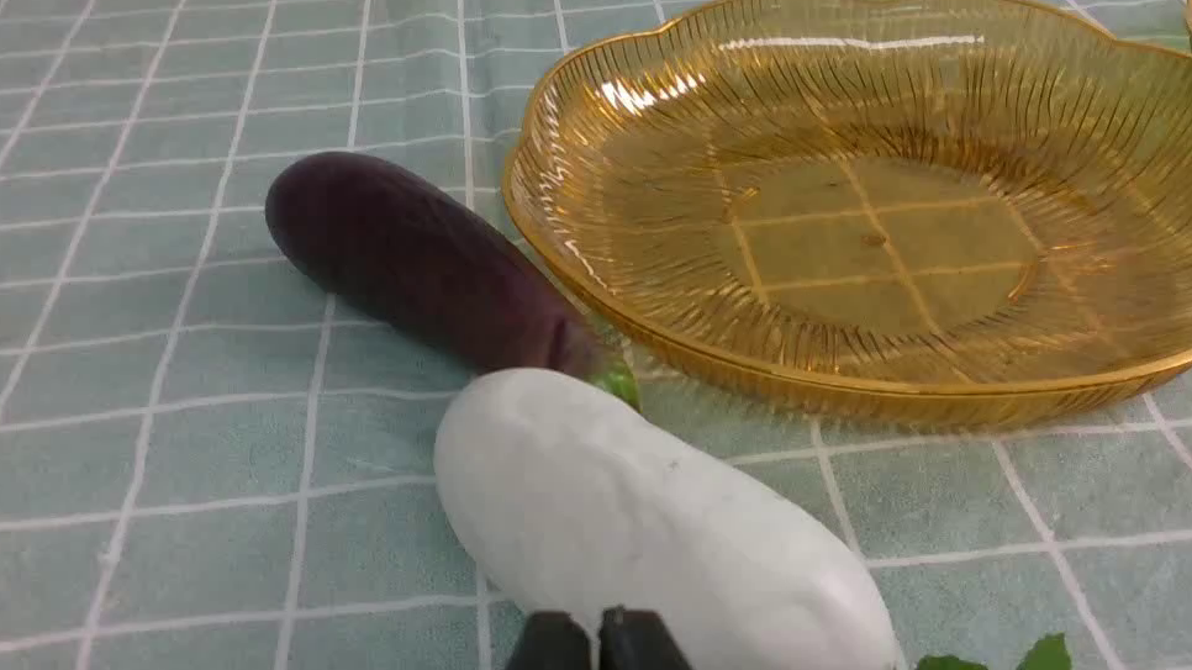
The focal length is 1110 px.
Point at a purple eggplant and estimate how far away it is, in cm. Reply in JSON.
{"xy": [427, 263], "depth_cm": 31.8}
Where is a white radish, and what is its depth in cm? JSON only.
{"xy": [664, 553], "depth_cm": 21.5}
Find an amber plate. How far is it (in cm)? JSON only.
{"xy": [914, 194], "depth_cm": 40.3}
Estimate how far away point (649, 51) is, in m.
0.428
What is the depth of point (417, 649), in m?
0.264
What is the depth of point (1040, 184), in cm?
40.4
